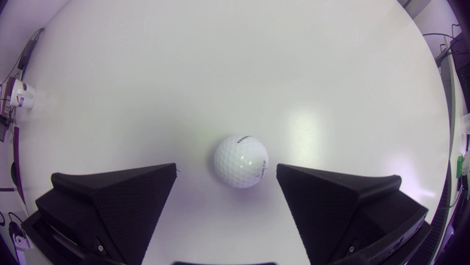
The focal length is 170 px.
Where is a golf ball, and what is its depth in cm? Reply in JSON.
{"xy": [241, 161], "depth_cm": 11.4}
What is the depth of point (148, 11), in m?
0.195
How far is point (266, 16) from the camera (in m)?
0.172
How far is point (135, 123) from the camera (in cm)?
17.0
